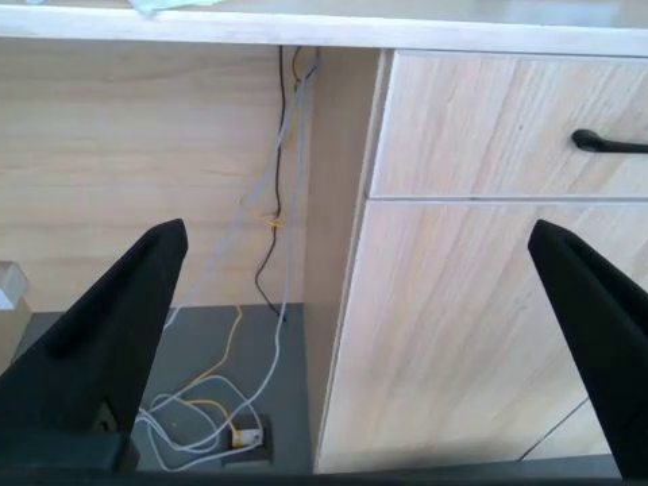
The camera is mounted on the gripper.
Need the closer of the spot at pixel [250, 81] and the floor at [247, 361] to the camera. the spot at pixel [250, 81]
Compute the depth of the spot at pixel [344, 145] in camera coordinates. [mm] 456 mm
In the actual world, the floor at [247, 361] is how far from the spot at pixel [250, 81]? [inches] 25.7 in
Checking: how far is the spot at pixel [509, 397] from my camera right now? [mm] 712 mm
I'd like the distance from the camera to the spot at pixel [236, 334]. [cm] 112.5 cm
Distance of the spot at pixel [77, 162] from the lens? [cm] 85.5 cm
